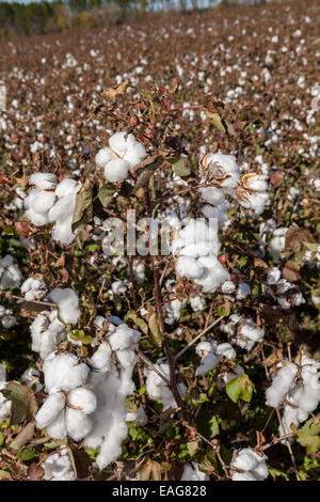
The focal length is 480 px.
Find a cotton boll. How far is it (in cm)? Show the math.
Pixel: (64, 372)
Opposite edges: (44, 371), (88, 373)
Span in pixels = sqrt((88 - 44)**2 + (373 - 371)**2) = 44 px
True span ~ 5.8 cm
Distance from the camera = focal length * true span / span in pixels = 480 * 5.8 / 44 = 63.3 cm
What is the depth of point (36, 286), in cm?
89.3
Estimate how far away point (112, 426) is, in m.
0.67
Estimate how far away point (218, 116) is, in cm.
65.2
